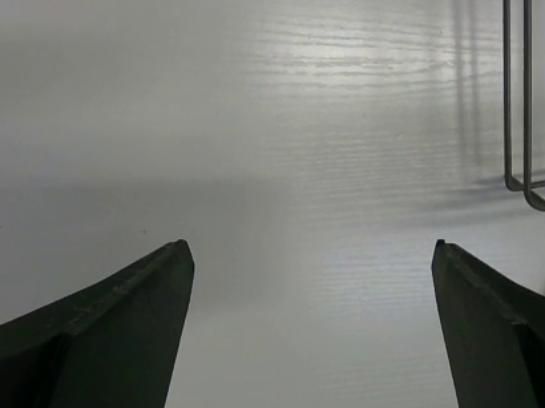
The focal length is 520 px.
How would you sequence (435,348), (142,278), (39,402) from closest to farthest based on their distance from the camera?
(39,402)
(142,278)
(435,348)

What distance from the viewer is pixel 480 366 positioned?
4.04 inches

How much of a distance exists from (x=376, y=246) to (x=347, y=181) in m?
0.041

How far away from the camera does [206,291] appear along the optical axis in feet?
0.912

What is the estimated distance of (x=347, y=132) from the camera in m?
0.267

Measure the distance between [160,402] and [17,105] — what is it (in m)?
0.171

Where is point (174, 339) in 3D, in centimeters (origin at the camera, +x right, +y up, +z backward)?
(-2.5, -3.5, -14.0)

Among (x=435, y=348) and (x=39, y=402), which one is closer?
(x=39, y=402)

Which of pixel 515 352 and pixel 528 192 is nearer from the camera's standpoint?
pixel 515 352

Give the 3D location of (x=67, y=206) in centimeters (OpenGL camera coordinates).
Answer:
(-9.6, -0.1, -25.9)

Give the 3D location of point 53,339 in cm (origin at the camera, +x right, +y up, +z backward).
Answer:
(-3.3, -2.1, -8.5)

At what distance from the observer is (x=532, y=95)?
0.273m

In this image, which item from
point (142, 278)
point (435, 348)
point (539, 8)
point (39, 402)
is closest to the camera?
point (39, 402)

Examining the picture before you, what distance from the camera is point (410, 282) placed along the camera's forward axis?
0.292 metres

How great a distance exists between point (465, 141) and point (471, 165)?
1.4 centimetres

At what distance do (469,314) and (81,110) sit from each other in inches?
7.94

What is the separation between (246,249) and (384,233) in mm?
76

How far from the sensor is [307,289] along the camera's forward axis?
0.285 metres

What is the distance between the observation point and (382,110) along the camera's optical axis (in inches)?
10.48

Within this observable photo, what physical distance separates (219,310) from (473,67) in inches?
7.37

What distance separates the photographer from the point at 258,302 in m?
0.283

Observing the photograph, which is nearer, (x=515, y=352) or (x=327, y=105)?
(x=515, y=352)

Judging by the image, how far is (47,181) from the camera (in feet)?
0.835
